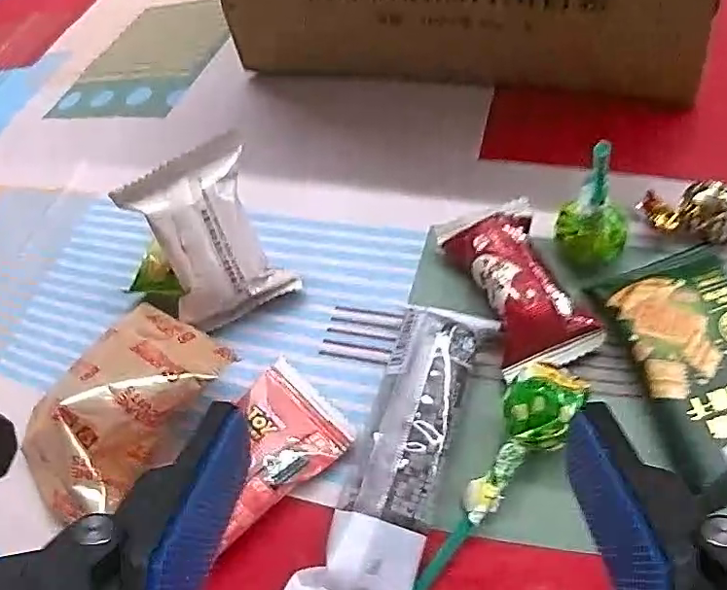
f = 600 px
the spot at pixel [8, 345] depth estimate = 23.4 cm
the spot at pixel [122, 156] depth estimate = 29.3 cm
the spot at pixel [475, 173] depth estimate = 23.8 cm
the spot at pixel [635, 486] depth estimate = 8.5 cm
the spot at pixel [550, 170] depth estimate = 23.2 cm
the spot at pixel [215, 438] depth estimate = 10.5 cm
